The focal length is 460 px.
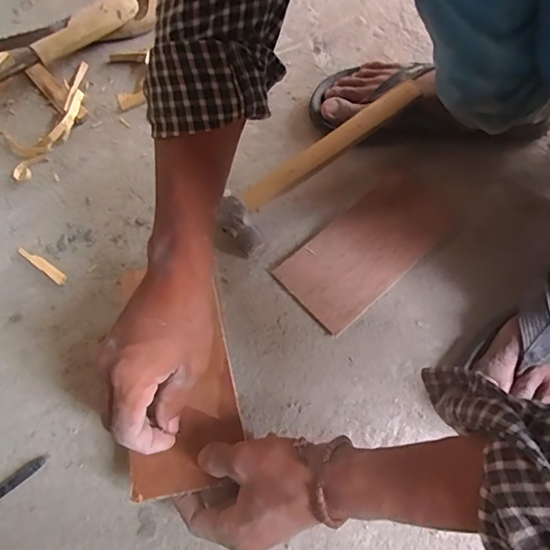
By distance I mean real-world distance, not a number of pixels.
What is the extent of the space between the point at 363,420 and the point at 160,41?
351mm

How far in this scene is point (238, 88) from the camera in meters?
0.31

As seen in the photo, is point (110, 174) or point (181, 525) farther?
point (110, 174)

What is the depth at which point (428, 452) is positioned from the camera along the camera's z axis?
0.934 ft

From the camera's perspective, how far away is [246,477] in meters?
0.31

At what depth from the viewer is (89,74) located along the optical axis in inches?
23.57

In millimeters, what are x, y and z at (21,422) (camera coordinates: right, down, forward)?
(-236, 136, 421)

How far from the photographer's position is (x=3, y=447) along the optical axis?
412 millimetres

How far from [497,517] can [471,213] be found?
345 millimetres

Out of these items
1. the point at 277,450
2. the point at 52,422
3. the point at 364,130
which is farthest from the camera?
the point at 364,130

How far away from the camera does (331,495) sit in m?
0.29

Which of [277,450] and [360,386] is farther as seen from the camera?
[360,386]

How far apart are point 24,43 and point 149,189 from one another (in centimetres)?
29.1

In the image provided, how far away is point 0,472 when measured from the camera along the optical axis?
0.41m

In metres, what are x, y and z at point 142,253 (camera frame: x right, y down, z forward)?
(-0.144, -0.024, 0.491)

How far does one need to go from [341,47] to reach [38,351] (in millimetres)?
531

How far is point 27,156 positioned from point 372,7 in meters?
0.51

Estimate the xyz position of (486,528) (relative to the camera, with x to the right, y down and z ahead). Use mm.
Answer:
(108, 130, 241)

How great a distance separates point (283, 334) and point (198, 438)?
0.13m

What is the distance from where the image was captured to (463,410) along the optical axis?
0.28 m

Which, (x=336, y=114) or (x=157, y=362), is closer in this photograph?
(x=157, y=362)

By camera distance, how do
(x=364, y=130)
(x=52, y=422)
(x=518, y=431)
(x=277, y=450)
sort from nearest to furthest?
(x=518, y=431)
(x=277, y=450)
(x=52, y=422)
(x=364, y=130)

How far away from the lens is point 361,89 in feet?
1.74
